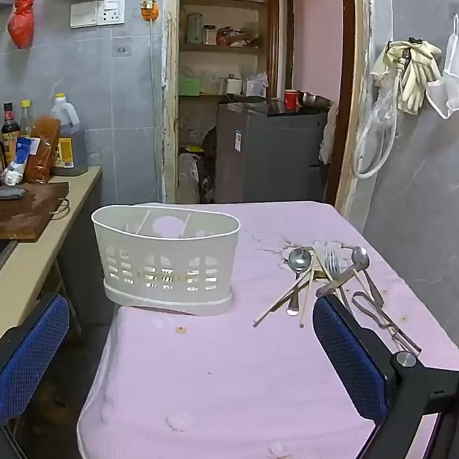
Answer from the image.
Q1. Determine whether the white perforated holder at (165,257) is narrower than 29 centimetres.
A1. yes

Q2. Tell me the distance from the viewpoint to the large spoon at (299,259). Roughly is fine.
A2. ~48 centimetres

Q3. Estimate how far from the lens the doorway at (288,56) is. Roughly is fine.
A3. ~182 centimetres

